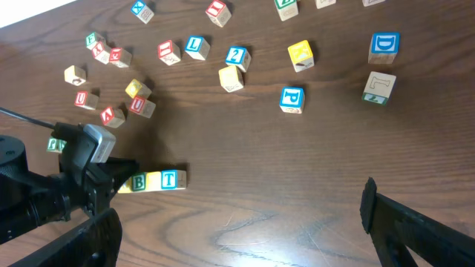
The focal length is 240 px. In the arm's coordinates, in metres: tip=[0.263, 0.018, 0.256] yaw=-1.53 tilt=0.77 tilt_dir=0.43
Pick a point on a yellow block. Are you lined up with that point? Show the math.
Yellow block: pixel (300, 54)
Spot straight below the gripper: (300, 206)
Gap right in the picture ≈ 0.017 m
Gap up in the picture ≈ 0.214 m
Picture right, in the arm's axes = (cos(yaw), sin(yaw)) = (cos(-1.53), sin(-1.53)) = (0.041, -0.999)
Picture up, in the arm's axes = (-sin(yaw), cos(yaw)) = (0.999, 0.041)
Move = gap right · picture right + gap up · picture up = 0.017 · (0.041, -0.999) + 0.214 · (0.999, 0.041) = (0.214, -0.008) m
Goal = tip + move = (0.263, 0.018) + (0.214, -0.008) = (0.477, 0.010) m
Distance to move = √(0.214² + (-0.008)²) = 0.214 m
Lined up (within 0.02 m)? 0.214 ≥ 0.02, so no
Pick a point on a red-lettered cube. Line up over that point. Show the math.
Red-lettered cube: pixel (168, 49)
Spot straight below the gripper: (300, 206)
Gap right in the picture ≈ -0.216 m
Gap up in the picture ≈ 0.276 m
Picture right, in the arm's axes = (cos(yaw), sin(yaw)) = (cos(-1.53), sin(-1.53)) = (0.041, -0.999)
Picture up, in the arm's axes = (-sin(yaw), cos(yaw)) = (0.999, 0.041)
Move = gap right · picture right + gap up · picture up = -0.216 · (0.041, -0.999) + 0.276 · (0.999, 0.041) = (0.267, 0.227) m
Goal = tip + move = (0.263, 0.018) + (0.267, 0.227) = (0.530, 0.245) m
Distance to move = √(0.267² + 0.227²) = 0.350 m
Lined up before moving (within 0.02 m)? 0.350 ≥ 0.02, so no
